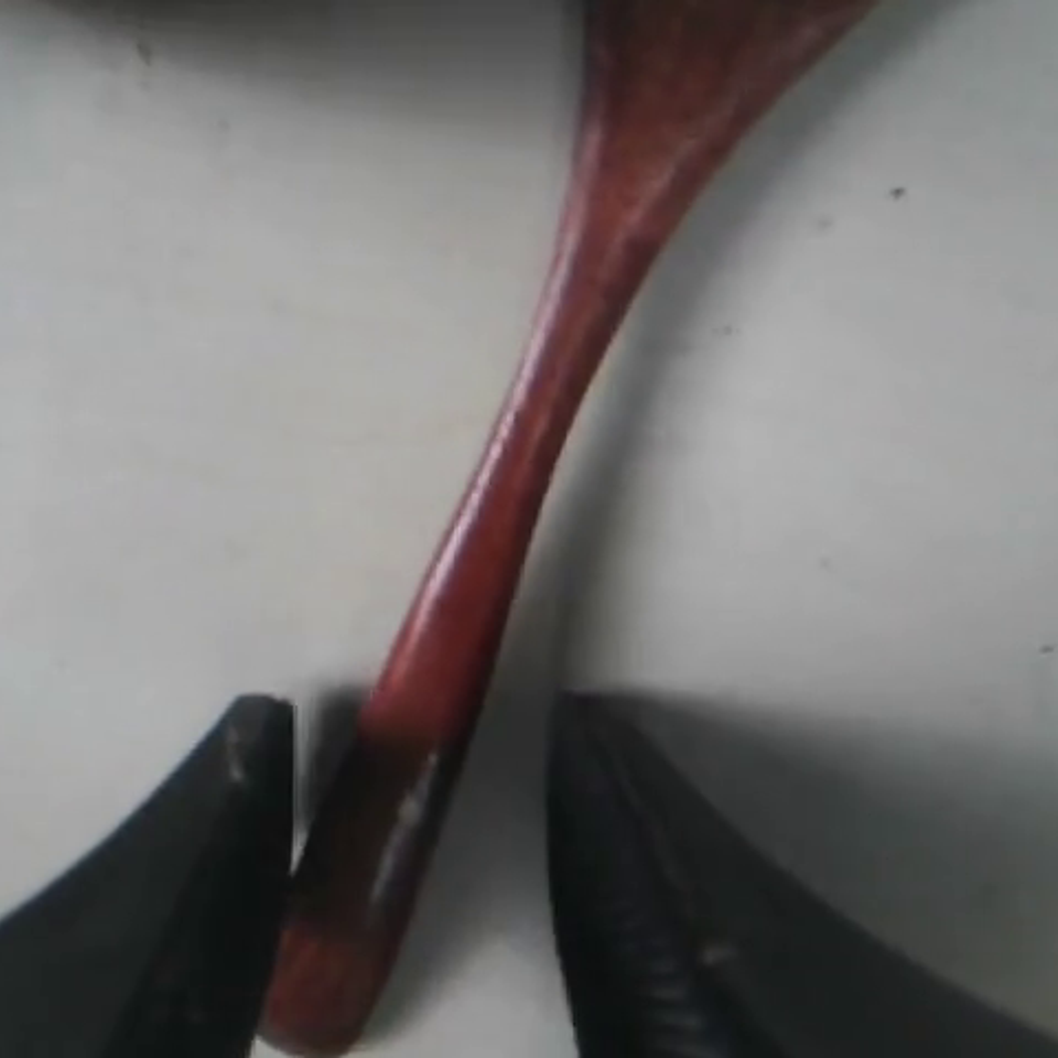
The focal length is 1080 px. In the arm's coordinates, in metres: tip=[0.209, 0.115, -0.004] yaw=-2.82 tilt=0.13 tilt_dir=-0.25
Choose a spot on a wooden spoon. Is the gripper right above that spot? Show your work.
Wooden spoon: at (684, 71)
Spot straight below the gripper: (428, 773)
Offset right in the image ~ 0.022 m
Offset up in the image ~ 0.073 m
Image right, in the arm's axes = (cos(yaw), sin(yaw)) = (cos(-2.82), sin(-2.82)) = (-0.949, -0.316)
Image up, in the arm's axes = (-sin(yaw), cos(yaw)) = (0.316, -0.949)
Move = offset right * image right + offset up * image up = 0.022 * (-0.949, -0.316) + 0.073 * (0.316, -0.949) = (0.002, -0.076) m
Goal = tip + move = (0.209, 0.115) + (0.002, -0.076) = (0.211, 0.039) m
Length of the move = sqrt(0.002**2 + (-0.076)**2) = 0.076 m
Lined up (within 0.02 m)? 0.076 >= 0.02, so no
